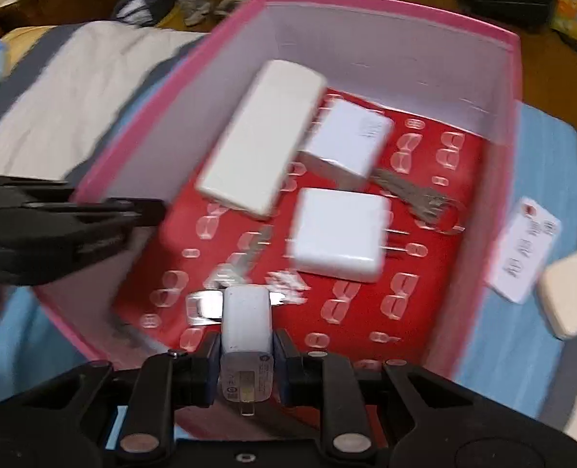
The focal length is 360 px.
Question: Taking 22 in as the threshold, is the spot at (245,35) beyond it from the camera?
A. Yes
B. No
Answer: B

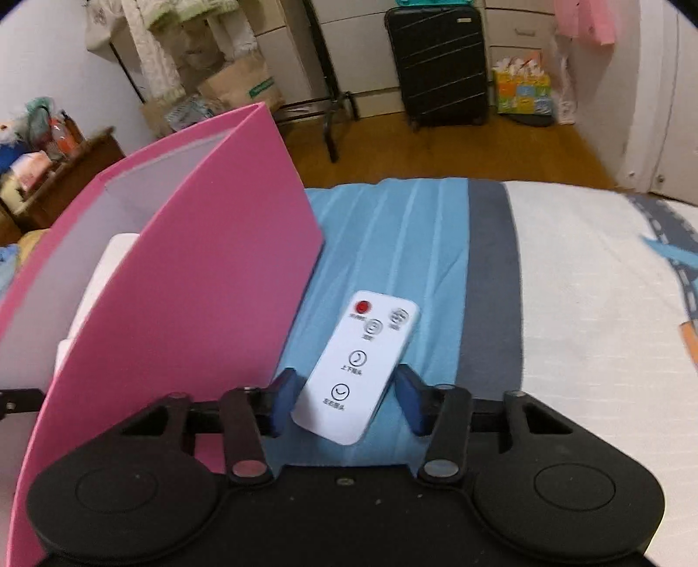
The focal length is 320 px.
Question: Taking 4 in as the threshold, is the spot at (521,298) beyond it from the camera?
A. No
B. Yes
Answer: B

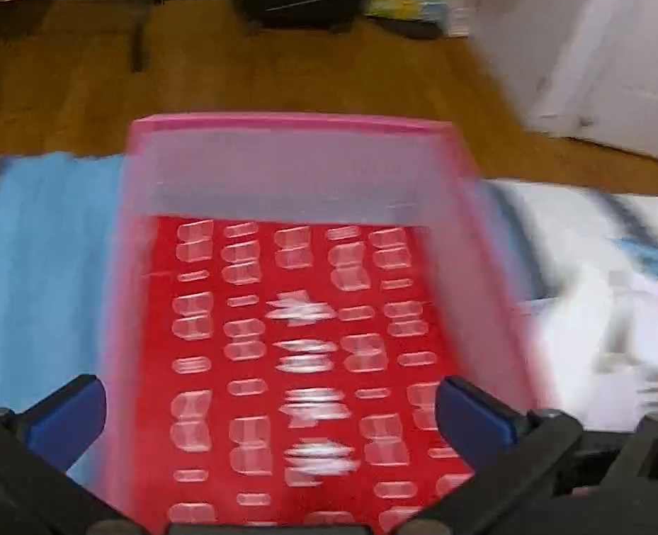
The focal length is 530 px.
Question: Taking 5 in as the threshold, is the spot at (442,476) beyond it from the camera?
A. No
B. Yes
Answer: B

